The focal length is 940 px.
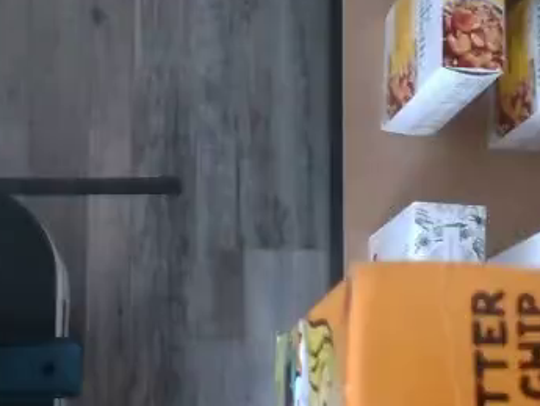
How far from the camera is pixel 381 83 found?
3.388 feet

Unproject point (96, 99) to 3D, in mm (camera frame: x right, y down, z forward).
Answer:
(-196, -116, 1073)

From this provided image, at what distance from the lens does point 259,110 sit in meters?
1.092

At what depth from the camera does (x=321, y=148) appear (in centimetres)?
109.3

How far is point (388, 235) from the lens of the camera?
0.900 meters

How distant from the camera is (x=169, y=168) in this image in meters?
1.064

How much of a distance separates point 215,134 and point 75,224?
0.187 meters

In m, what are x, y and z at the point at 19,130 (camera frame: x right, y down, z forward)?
(-0.278, -0.079, 1.056)

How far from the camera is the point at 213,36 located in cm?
110.4

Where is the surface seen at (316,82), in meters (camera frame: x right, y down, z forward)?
(0.055, -0.141, 1.109)

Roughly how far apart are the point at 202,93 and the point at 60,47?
168 mm

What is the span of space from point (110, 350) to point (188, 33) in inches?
14.68

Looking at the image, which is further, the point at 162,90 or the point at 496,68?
the point at 162,90

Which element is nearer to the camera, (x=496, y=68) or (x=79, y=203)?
(x=496, y=68)

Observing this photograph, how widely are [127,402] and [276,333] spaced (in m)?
0.177

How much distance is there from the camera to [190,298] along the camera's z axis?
1.034 metres

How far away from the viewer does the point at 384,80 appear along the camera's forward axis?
103.1cm

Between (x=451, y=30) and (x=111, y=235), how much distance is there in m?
0.434

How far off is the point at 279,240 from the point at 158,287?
14.5 centimetres

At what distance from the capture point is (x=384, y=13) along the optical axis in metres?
1.050

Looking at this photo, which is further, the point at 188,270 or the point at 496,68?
the point at 188,270
